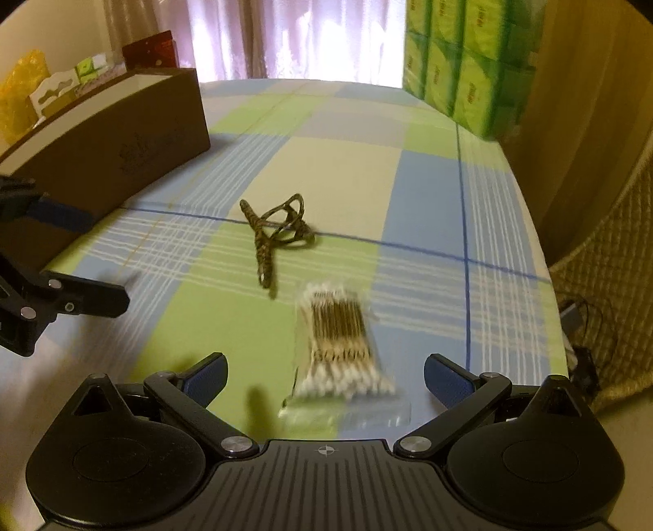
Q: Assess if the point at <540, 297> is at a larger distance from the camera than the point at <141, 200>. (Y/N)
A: N
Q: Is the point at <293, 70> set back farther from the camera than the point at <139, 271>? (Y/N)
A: Y
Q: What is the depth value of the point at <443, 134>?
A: 15.0 in
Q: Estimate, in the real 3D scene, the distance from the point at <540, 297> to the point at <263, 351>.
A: 8.9 in
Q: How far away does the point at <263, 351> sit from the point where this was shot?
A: 7.5 in
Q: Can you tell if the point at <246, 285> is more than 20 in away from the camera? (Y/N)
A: N
